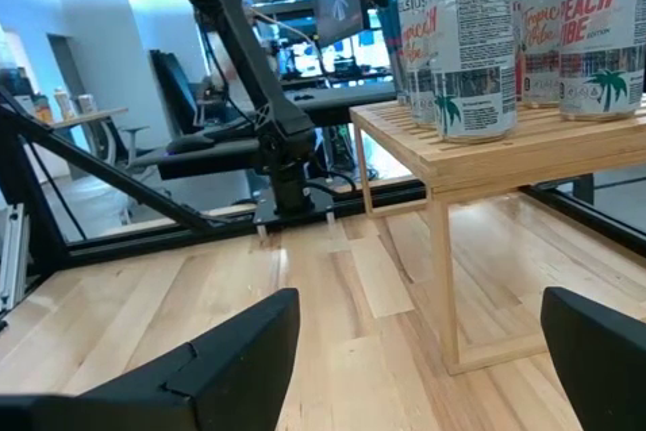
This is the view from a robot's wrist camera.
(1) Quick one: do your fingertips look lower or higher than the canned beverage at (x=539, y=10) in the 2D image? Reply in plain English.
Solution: In the 2D image, the fingertips appear lower than the canned beverage at (x=539, y=10).
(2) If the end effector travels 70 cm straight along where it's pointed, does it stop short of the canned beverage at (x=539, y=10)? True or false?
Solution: False
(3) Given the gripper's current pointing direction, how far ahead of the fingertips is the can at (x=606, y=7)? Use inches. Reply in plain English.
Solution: The axial distance from the jaws to the can at (x=606, y=7) is 8.7 in.
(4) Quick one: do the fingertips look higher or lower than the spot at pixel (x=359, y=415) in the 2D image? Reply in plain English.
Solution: In the 2D image, the fingertips appear higher than the spot at pixel (x=359, y=415).
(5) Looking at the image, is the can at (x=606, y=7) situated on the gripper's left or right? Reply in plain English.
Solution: Measured against the claw, the can at (x=606, y=7) lies right.
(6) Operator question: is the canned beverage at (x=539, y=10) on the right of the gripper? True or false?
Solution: True
